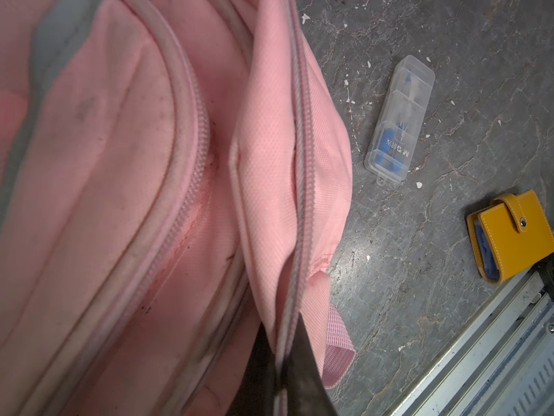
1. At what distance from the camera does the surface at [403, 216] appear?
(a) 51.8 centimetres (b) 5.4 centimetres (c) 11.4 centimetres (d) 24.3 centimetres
(d) 24.3 centimetres
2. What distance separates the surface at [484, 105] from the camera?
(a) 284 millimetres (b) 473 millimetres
(a) 284 millimetres
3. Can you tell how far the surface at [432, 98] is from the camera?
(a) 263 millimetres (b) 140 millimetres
(a) 263 millimetres
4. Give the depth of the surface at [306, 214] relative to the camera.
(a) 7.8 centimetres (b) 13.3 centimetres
(a) 7.8 centimetres
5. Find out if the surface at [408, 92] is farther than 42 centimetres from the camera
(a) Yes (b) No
(b) No
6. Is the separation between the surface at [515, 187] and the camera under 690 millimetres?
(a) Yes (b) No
(a) Yes
